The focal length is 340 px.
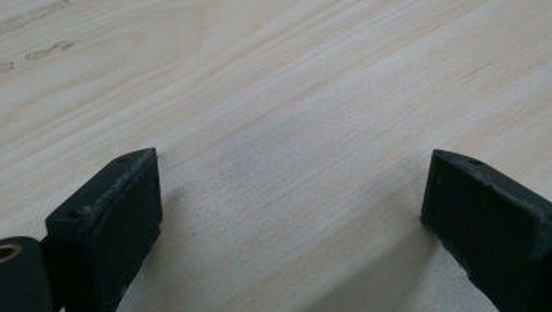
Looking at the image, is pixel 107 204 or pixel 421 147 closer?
pixel 107 204

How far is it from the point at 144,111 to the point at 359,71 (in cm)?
9.5

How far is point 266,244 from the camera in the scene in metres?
0.122

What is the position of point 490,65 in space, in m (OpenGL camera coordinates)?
(0.097, 0.041, -0.154)

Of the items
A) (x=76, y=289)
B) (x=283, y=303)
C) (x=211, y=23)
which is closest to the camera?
(x=76, y=289)

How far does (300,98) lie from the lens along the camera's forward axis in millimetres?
144

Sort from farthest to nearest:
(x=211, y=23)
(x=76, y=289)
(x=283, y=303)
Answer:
1. (x=211, y=23)
2. (x=283, y=303)
3. (x=76, y=289)

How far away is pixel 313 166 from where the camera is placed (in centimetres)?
13.3

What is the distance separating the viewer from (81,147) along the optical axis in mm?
118

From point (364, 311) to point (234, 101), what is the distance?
0.093 m

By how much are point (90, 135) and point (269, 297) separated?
8.7cm

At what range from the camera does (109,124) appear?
0.125 metres

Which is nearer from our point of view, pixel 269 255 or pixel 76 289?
pixel 76 289

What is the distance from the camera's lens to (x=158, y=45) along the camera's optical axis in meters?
0.154

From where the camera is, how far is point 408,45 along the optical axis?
0.157 m

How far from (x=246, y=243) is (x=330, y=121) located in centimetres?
6.0

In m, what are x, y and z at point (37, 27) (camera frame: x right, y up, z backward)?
(-0.117, 0.063, -0.157)

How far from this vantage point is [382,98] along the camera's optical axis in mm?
145

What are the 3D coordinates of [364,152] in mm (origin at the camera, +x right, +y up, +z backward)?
(35, 2, -136)

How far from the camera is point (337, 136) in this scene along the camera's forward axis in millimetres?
138

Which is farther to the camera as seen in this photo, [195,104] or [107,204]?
[195,104]

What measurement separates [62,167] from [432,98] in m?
0.148

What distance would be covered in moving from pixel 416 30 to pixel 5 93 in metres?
0.190
